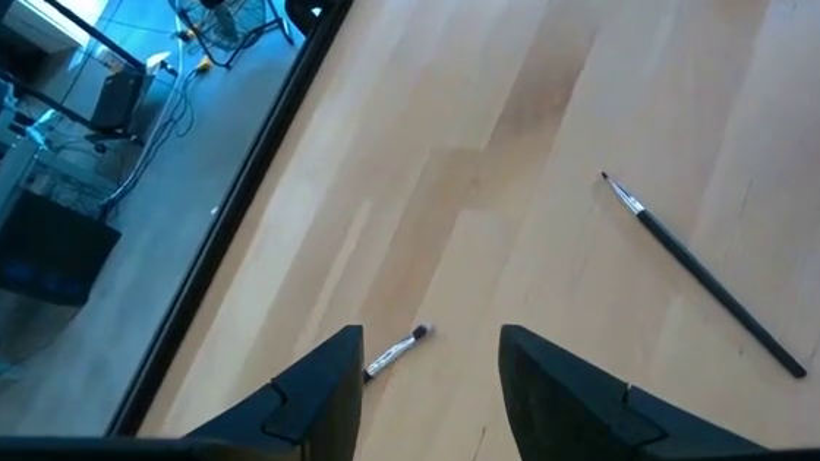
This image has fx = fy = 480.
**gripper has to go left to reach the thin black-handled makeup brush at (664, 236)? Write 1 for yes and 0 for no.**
0

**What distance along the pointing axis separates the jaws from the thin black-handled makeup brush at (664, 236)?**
Around 147 millimeters to go.

